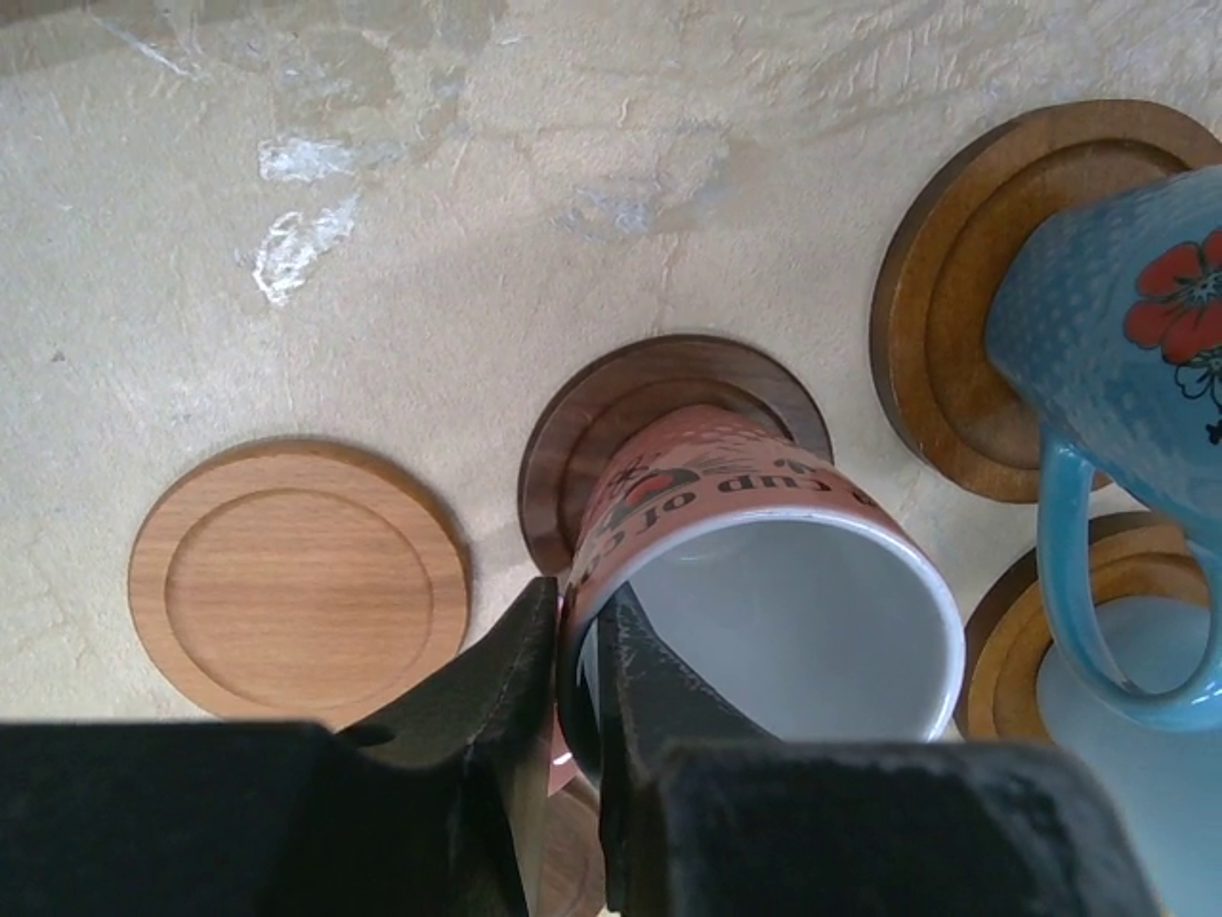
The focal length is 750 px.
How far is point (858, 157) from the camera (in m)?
0.19
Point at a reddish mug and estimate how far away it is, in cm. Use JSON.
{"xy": [736, 497], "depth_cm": 11.7}
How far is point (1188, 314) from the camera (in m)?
0.13
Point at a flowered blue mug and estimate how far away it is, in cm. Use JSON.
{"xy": [1127, 365], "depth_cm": 13.9}
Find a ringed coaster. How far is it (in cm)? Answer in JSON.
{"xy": [936, 287], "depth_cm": 19.6}
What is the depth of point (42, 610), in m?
0.20
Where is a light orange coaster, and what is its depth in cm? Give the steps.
Position in the image: (296, 575)
Endpoints: (128, 583), (468, 583)
Apparent size = 468 - 128 = 340 px
Physical size ≈ 8.9 cm
Distance from the camera = focal length * physical size / apparent size = 750 * 8.9 / 340 = 19.6 cm
